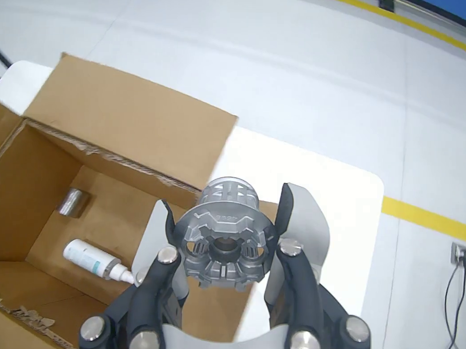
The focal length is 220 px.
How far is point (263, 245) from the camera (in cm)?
10.1
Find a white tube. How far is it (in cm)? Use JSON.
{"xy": [79, 252], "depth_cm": 36.2}
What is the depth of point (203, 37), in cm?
139.0
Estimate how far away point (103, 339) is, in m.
0.066
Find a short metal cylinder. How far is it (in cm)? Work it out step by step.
Location: (75, 201)
Edges: (66, 215), (82, 190)
Apparent size = sqrt((82 - 66)^2 + (215 - 190)^2) = 30 px
Physical size ≈ 5.2 cm
Distance from the camera = focal length * physical size / apparent size = 220 * 5.2 / 30 = 38.1 cm
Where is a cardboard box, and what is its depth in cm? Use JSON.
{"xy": [113, 134], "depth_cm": 29.3}
